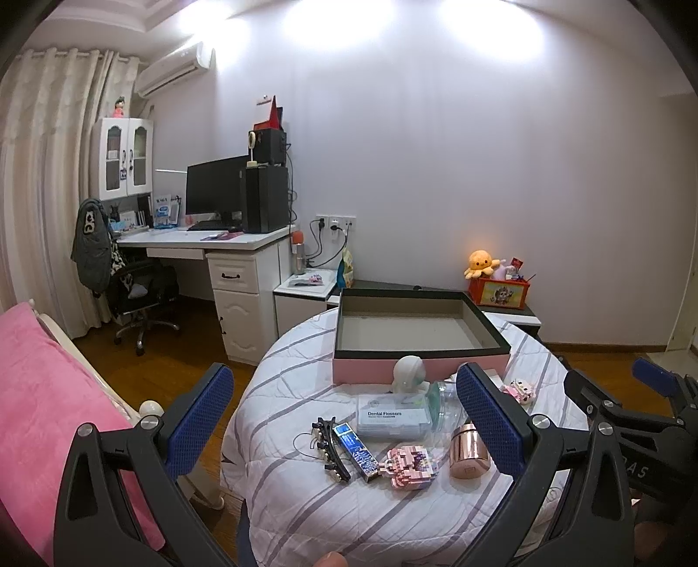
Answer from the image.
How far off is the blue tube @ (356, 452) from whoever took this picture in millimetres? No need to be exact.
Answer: 253 millimetres
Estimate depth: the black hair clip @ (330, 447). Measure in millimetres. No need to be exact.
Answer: 260 millimetres
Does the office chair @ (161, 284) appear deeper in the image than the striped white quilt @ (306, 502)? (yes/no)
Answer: Yes
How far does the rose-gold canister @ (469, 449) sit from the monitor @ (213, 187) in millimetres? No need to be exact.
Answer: 1833 millimetres
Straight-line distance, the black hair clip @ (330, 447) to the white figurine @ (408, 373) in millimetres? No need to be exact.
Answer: 137 millimetres
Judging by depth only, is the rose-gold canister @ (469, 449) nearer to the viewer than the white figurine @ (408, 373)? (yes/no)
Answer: Yes
